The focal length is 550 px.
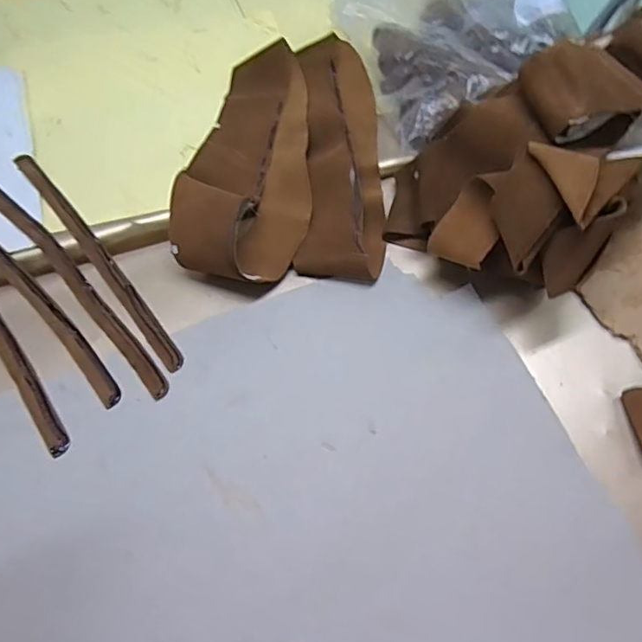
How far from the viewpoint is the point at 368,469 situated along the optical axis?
0.443 metres

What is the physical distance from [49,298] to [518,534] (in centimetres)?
46.8

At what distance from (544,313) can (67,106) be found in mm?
584

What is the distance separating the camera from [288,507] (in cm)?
43.0

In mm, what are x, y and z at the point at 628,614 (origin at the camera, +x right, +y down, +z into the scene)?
(219, 209, 380)

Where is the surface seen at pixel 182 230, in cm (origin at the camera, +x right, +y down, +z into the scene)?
(-12.9, -8.5, 51.6)

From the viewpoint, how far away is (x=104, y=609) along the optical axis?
0.404 m

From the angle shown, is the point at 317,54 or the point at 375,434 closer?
the point at 375,434

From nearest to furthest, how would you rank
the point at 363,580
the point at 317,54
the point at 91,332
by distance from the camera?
the point at 363,580 < the point at 91,332 < the point at 317,54

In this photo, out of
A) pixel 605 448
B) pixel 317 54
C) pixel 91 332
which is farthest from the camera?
pixel 317 54

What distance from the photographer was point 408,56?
2.020ft

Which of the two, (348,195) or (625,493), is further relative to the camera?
(348,195)

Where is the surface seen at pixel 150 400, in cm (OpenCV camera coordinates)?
(-14.8, 6.9, 48.2)

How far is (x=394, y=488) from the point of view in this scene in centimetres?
43.4

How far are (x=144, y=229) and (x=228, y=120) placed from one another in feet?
0.568

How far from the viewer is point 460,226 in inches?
19.01

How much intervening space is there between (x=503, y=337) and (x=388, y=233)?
15.5 centimetres

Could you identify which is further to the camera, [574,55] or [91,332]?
[91,332]

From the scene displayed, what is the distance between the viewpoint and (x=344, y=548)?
0.414 meters

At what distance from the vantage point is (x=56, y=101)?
2.159 feet

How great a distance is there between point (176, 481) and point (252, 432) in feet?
0.229

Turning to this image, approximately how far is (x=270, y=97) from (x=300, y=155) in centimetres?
12.0

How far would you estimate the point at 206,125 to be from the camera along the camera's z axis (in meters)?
0.638
